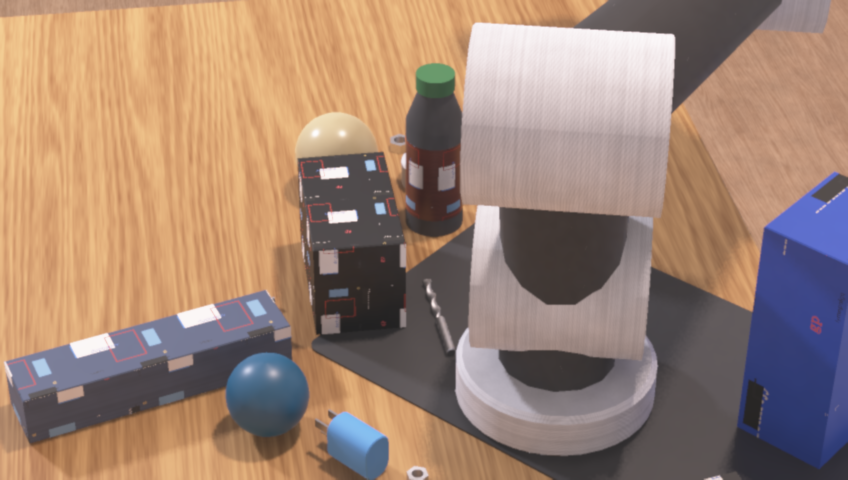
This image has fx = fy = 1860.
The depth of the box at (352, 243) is one hundred thirty-two centimetres.
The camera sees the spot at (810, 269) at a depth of one hundred seventeen centimetres.
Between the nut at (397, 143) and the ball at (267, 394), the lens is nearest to the ball.
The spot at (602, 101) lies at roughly one hundred three centimetres from the camera.
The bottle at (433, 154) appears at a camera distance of one hundred forty-two centimetres.
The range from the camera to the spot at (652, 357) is one hundred twenty-eight centimetres.
